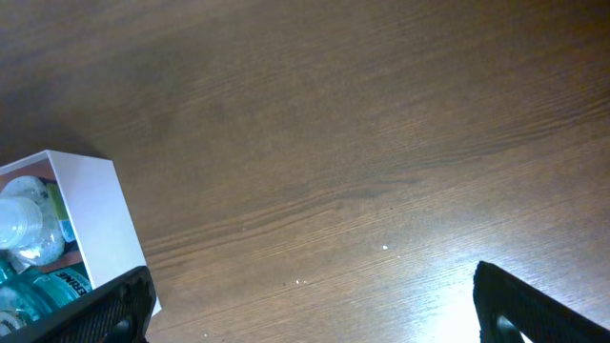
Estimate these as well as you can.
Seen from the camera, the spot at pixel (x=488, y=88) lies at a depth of 365 mm.
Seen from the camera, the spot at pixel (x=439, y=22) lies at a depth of 374 mm.
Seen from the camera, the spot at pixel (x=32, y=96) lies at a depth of 387 mm.
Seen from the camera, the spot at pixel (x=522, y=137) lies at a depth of 358 mm.
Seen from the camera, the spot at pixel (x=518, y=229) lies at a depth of 350 mm.
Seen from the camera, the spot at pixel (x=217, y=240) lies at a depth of 363 mm.
